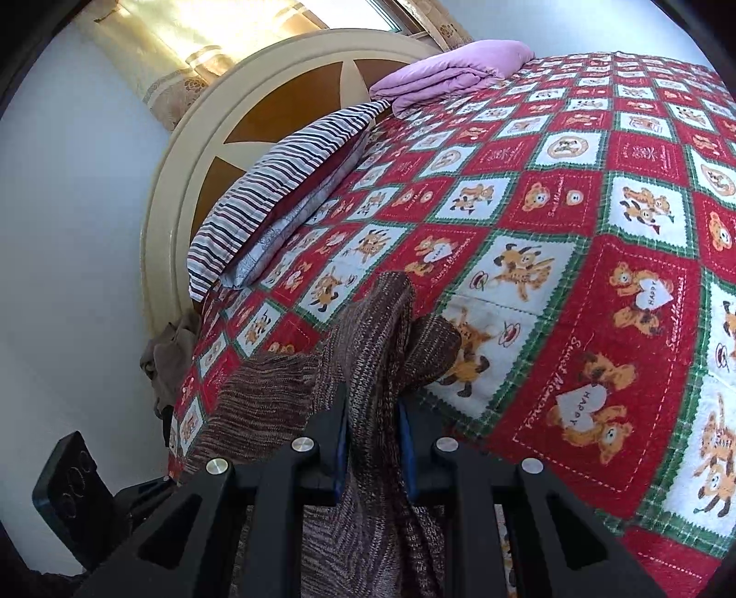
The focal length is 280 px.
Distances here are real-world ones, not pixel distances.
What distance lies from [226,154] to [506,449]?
3.189 feet

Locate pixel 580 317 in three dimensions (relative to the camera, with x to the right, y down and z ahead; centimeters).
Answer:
(12.2, 0.0, 13.2)

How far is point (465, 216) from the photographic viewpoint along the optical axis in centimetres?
26.0

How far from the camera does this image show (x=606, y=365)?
0.108 metres

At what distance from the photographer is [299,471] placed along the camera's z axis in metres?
0.066

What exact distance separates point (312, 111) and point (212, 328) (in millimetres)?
804

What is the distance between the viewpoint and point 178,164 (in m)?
0.619

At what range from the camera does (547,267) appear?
165mm

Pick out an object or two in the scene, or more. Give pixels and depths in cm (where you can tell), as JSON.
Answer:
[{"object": "quilt", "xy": [597, 257], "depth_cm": 14.2}, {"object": "sweater", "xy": [368, 349], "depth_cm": 10.2}, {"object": "folded purple blanket", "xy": [456, 65]}, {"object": "greyish cloth", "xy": [170, 359], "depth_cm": 59.2}, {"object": "striped pillow", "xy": [276, 184], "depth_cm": 49.2}]

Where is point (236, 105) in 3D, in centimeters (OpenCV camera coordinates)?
(-43.8, -68.1, 64.0)

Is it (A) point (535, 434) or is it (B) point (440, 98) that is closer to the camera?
(A) point (535, 434)

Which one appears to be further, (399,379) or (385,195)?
(385,195)

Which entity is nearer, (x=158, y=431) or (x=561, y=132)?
(x=561, y=132)

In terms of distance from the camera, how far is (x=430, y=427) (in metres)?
0.082

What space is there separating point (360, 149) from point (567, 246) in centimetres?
59.7

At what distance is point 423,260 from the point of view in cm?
25.6

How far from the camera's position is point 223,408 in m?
0.179

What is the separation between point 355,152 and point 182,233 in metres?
0.578
